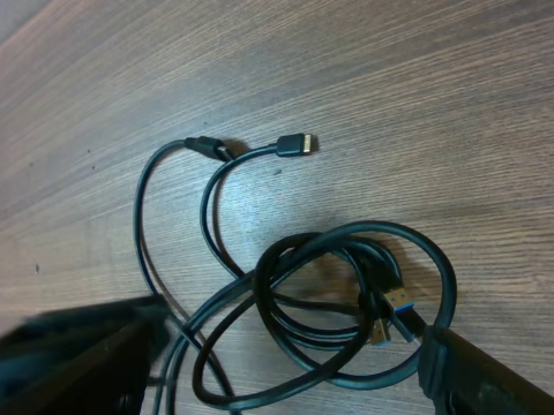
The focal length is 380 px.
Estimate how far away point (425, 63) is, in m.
0.226
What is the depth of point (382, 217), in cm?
23.8
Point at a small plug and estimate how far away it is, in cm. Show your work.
Position in the image: (292, 144)
Opposite edges: (276, 145), (312, 145)
Size in pixels = 312 − 276 = 36 px
True size ≈ 2.7 cm
Depth = focal length × true size / size in pixels = 380 × 2.7 / 36 = 28.5 cm
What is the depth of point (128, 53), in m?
0.373
